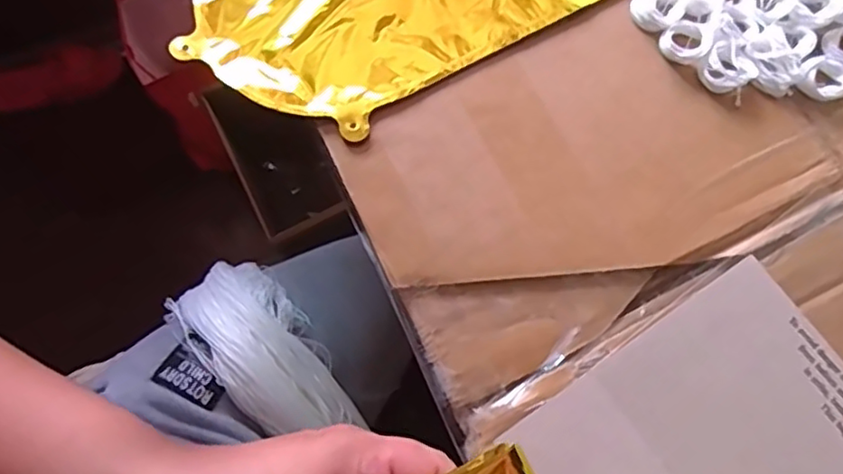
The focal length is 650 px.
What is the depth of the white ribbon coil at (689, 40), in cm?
37.0
